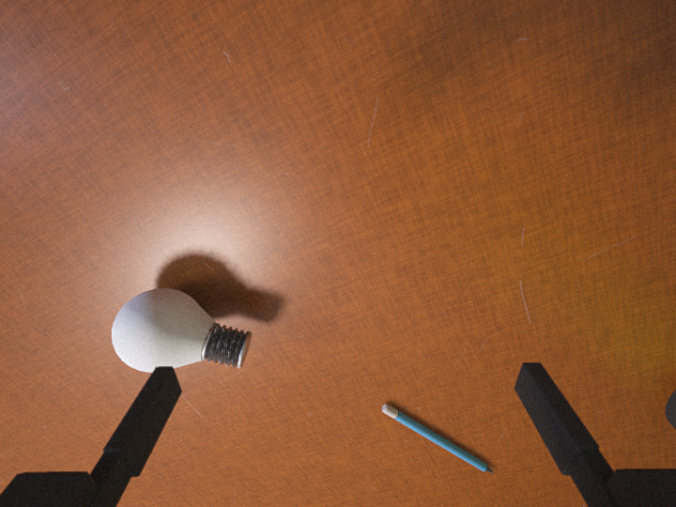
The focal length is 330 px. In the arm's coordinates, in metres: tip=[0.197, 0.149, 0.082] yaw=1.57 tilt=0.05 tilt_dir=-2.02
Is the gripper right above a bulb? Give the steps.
Bulb: pixel (174, 333)
Going straight down, the gripper lands at: (352, 230)
Error right in the image ≈ -0.108 m
Error up in the image ≈ -0.049 m
Image right, in the arm's axes = (cos(yaw), sin(yaw)) = (cos(1.57), sin(1.57)) = (0.001, 1.000)
Image up, in the arm's axes = (-sin(yaw), cos(yaw)) = (-1.000, 0.001)
Move = error right · image right + error up · image up = -0.108 · (0.001, 1.000) + (-0.049) · (-1.000, 0.001) = (0.049, -0.108) m
Goal = tip + move = (0.197, 0.149) + (0.049, -0.108) = (0.246, 0.041) m
Length of the move = √(0.049² + (-0.108)²) = 0.119 m
Lined up (within 0.02 m)? 0.119 ≥ 0.02, so no
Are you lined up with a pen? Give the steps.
Pen: pixel (435, 437)
Going straight down, the gripper lands at: (352, 230)
Error right in the image ≈ 0.071 m
Error up in the image ≈ -0.195 m
Image right, in the arm's axes = (cos(yaw), sin(yaw)) = (cos(1.57), sin(1.57)) = (0.001, 1.000)
Image up, in the arm's axes = (-sin(yaw), cos(yaw)) = (-1.000, 0.001)
Move = error right · image right + error up · image up = 0.071 · (0.001, 1.000) + (-0.195) · (-1.000, 0.001) = (0.195, 0.071) m
Goal = tip + move = (0.197, 0.149) + (0.195, 0.071) = (0.392, 0.220) m
Length of the move = √(0.195² + 0.071²) = 0.208 m
Lined up (within 0.02 m)? 0.208 ≥ 0.02, so no
